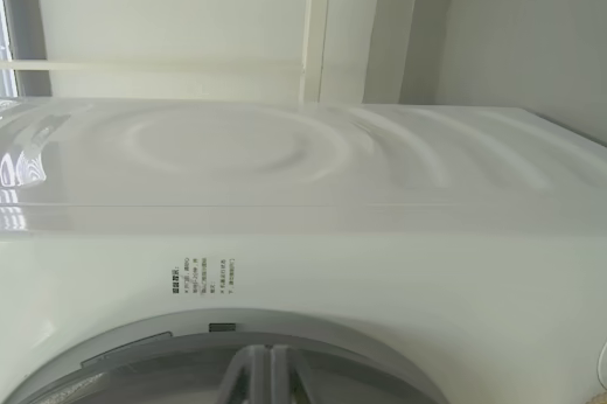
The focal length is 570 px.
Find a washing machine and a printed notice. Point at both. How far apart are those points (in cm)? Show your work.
Washing machine: pixel (18, 266), depth ≈ 39.0 cm
Printed notice: pixel (204, 272), depth ≈ 40.1 cm
Offset in the image plane ≈ 12.8 cm
Depth offset = 40.1 − 39.0 = 1.1 cm
Straight-line distance = √(offset in the image plane² + depth offset²) = √(12.8² + 1.1²) = 12.8 cm
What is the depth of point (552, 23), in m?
0.718
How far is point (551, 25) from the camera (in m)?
0.718
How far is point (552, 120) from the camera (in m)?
0.718
